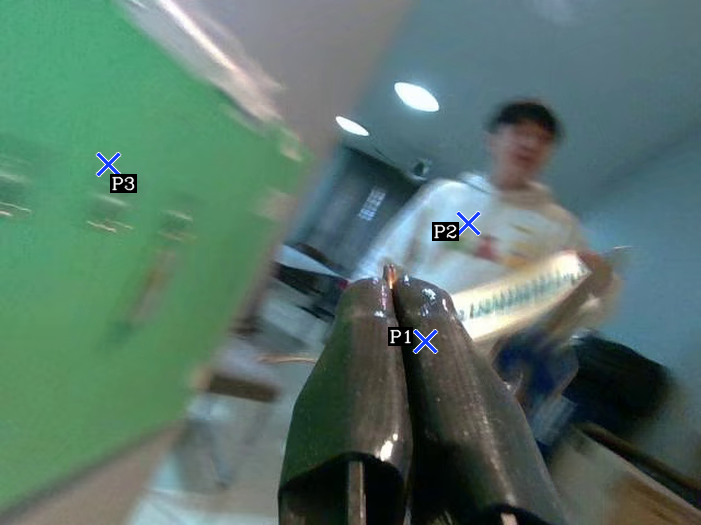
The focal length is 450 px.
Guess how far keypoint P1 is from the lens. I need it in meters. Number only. 0.070
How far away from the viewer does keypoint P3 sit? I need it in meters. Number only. 0.334
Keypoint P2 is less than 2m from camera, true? yes
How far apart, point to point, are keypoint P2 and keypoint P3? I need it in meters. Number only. 0.864
